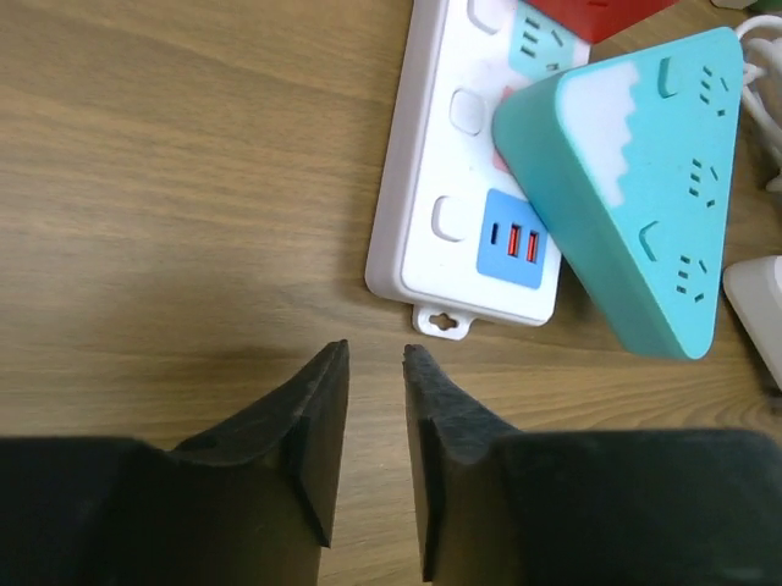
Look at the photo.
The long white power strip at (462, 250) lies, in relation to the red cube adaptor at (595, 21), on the left side of it in the image.
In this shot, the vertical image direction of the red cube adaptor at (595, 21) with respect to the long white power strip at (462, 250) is up.
